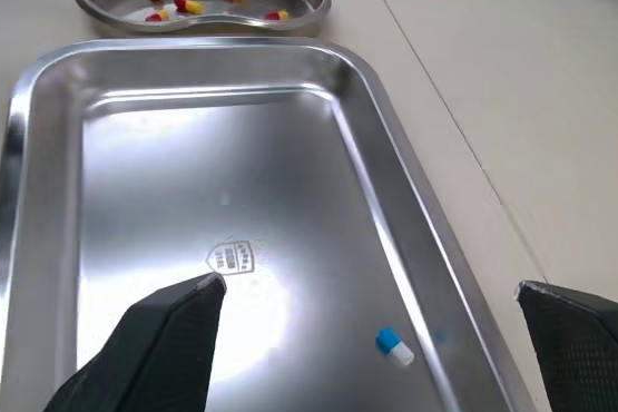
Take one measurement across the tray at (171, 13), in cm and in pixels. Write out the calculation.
Actual span ≈ 16.0 cm
Opposite edges: (88, 13), (326, 13)
Span in the image = 326 - 88 = 238 px
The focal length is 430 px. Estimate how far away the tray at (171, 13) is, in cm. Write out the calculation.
Distance from the camera = focal length · actual span / span in the image = 430 · 16.0 / 238 = 28.9 cm
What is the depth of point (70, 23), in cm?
30.0
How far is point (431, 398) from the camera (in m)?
0.203
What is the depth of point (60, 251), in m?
0.207
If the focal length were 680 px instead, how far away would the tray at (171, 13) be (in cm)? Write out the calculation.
Distance from the camera = focal length · actual span / span in the image = 680 · 16.0 / 238 = 45.7 cm
